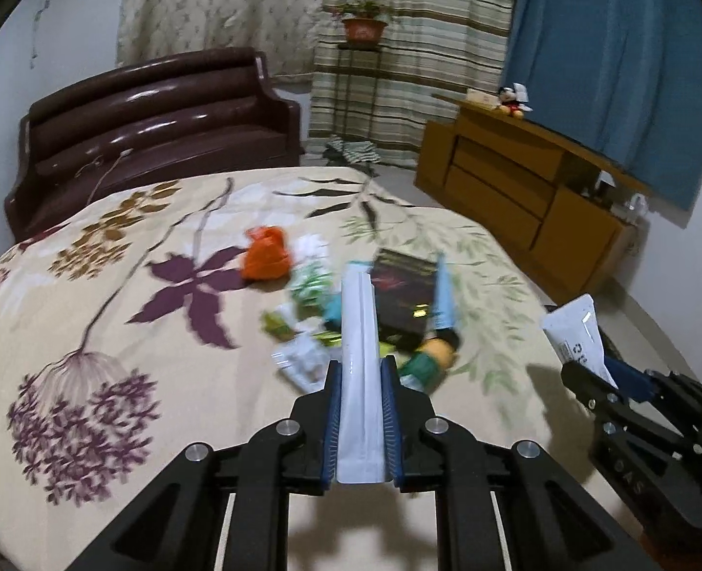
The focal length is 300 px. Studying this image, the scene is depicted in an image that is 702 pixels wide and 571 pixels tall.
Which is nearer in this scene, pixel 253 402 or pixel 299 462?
pixel 299 462

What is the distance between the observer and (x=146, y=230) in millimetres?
294

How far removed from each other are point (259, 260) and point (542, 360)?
0.24 meters

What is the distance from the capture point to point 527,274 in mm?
1303

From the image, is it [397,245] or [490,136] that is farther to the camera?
[490,136]

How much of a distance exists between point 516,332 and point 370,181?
38.4cm

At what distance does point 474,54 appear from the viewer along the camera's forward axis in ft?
4.94

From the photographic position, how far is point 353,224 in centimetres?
32.8

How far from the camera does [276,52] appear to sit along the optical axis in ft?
5.70

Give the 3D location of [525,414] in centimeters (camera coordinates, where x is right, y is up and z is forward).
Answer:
(11.9, -8.8, 16.6)

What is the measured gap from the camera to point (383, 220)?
34.6 cm

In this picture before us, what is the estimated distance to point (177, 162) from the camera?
50.65 inches

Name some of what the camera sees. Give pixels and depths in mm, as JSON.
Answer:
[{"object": "white sachet", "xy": [357, 358], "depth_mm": 114}]

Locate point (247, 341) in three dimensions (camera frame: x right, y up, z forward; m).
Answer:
(-0.072, -0.039, 0.198)

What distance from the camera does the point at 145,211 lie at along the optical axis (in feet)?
1.18

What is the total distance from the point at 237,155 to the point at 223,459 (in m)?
1.77

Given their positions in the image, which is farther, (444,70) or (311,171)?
(444,70)

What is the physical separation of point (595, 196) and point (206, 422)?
5.111 feet
